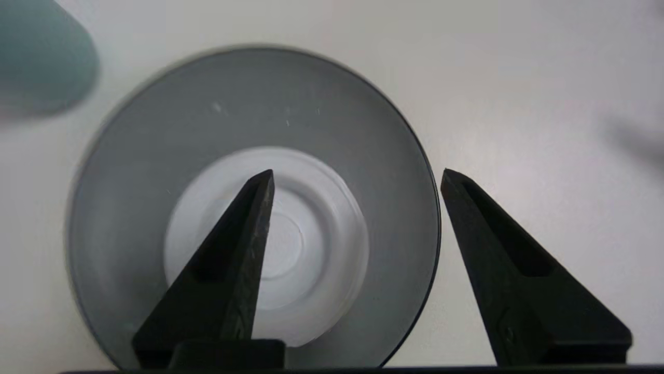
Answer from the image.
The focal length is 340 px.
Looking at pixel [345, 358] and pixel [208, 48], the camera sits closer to pixel [345, 358].
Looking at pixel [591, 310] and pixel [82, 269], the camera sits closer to pixel [591, 310].
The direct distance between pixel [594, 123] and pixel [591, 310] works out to 22.5 cm.
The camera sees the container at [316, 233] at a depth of 22.4 cm.
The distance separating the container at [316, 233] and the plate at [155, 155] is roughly 12.0 cm.
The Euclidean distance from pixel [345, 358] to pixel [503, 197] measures 15.1 cm.
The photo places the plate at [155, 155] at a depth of 22.2 cm.
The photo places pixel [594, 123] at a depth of 23.8 cm.
